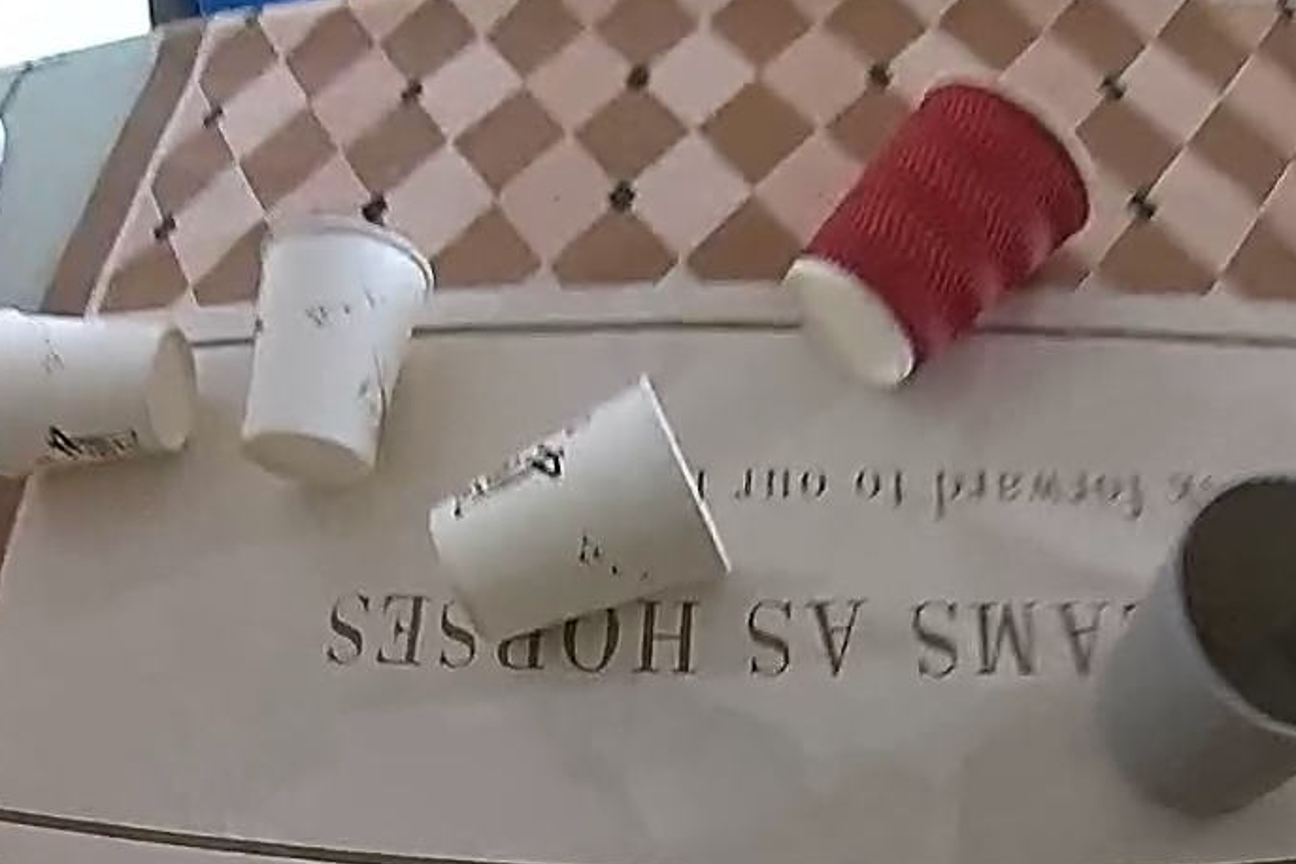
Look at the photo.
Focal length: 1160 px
Query: On the screen, which way vertically is the grey mug at pixel (1262, 646) from the red ribbed paper cup at pixel (942, 229)? Up or down?
Result: down
Query: Going by the photo, to move the grey mug at pixel (1262, 646) to where the red ribbed paper cup at pixel (942, 229) is, would you go right or left?
Result: left
Query: Hey, quick question: would the red ribbed paper cup at pixel (942, 229) be too wide for the gripper if the fingers open to 35 mm?
Result: yes
